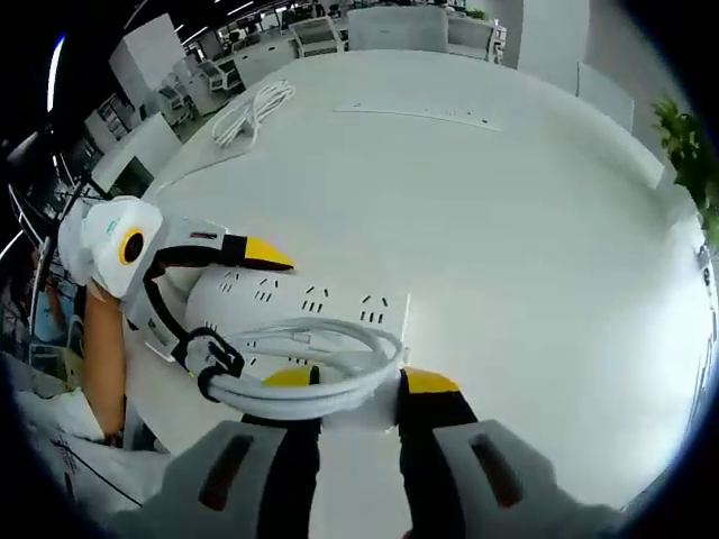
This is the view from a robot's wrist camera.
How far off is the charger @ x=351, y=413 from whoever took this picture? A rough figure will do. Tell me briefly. Close to 0.09 meters.
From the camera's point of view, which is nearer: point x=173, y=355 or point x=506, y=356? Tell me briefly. Point x=173, y=355, I think.
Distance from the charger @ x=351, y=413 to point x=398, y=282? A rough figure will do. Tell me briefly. ~0.13 meters
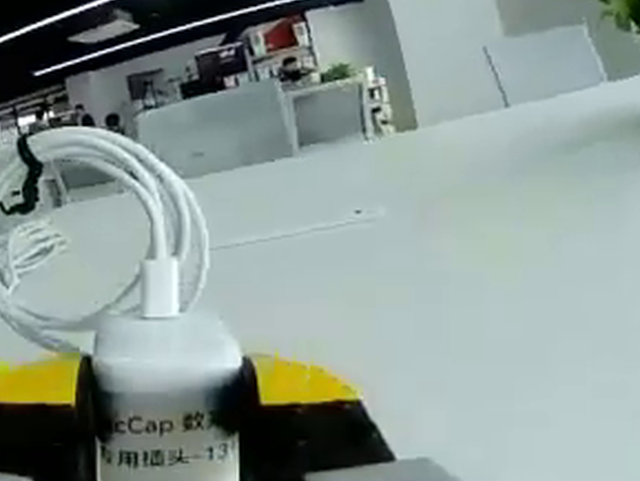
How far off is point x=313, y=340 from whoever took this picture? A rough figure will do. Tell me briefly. Close to 0.29 meters.
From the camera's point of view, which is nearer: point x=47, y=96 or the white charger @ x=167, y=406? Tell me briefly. The white charger @ x=167, y=406, I think.
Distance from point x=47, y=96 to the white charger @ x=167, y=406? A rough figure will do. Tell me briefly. ~5.14 meters
